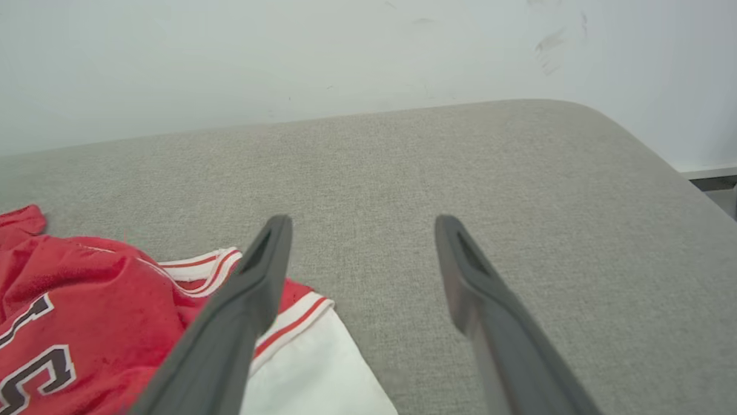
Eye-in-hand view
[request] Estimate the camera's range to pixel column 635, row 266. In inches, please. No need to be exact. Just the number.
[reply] 10
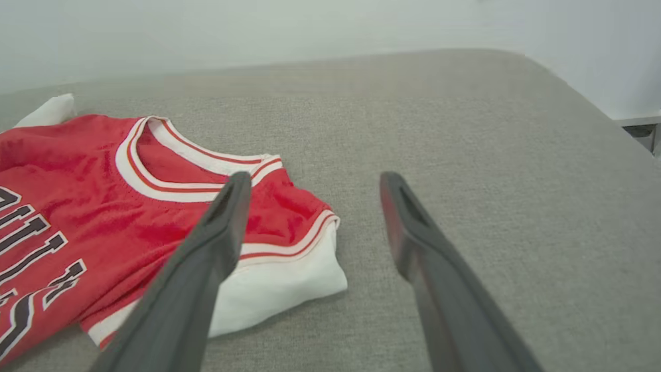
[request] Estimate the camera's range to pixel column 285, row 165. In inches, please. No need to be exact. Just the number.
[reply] 11
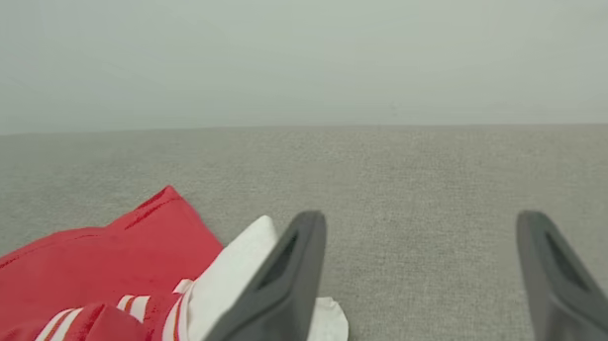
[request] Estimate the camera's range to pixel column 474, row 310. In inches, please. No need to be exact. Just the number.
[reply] 10
